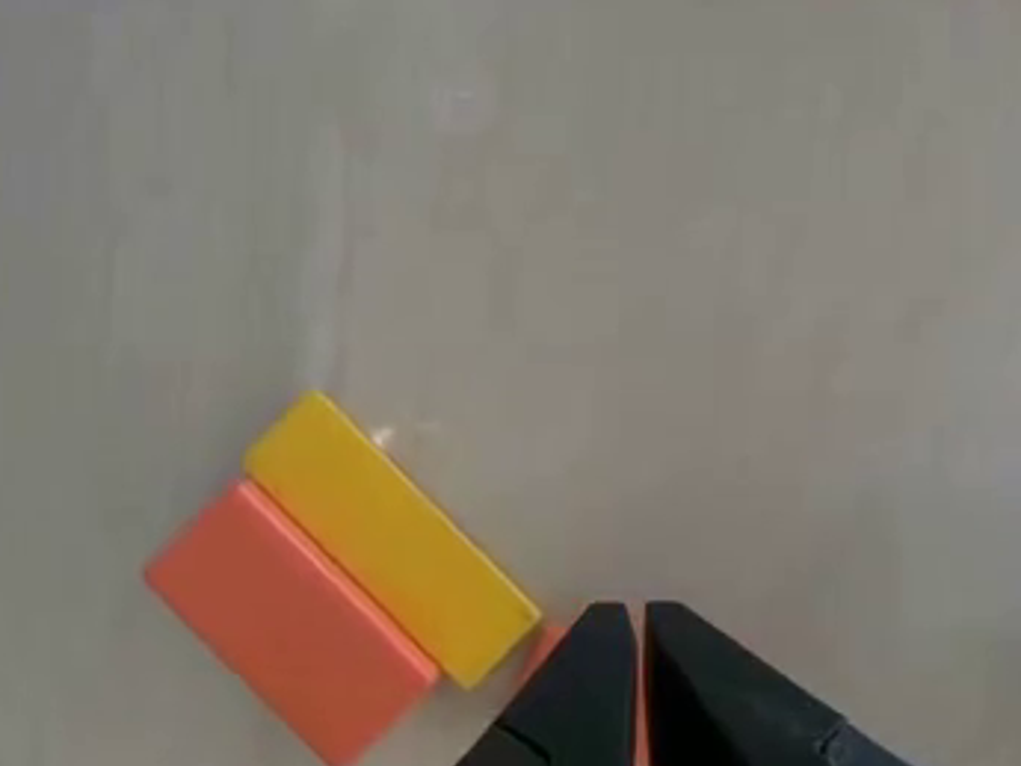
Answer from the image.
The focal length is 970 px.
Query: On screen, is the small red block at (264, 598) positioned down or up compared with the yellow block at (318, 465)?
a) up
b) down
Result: b
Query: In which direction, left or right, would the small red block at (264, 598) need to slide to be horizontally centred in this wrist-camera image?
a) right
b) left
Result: a
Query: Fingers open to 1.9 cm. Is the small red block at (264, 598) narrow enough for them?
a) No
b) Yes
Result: a
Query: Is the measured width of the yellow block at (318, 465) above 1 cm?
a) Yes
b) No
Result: a
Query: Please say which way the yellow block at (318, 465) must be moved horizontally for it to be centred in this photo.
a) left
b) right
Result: b
